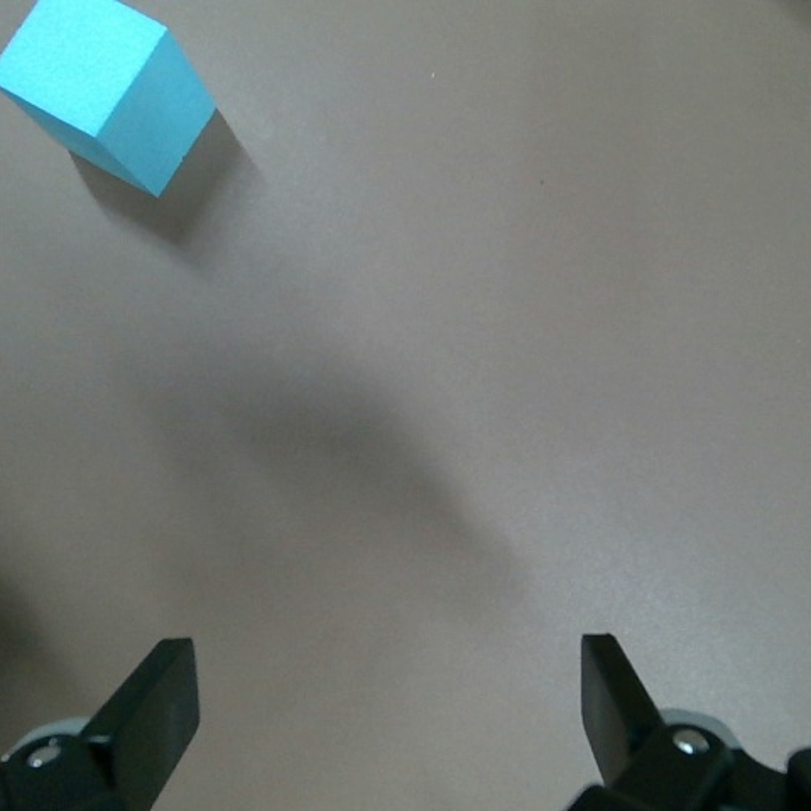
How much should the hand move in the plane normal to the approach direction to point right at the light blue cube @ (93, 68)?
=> 13.5 centimeters to the left; 19.2 centimeters up.
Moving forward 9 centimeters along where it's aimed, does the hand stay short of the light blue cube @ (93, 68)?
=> yes
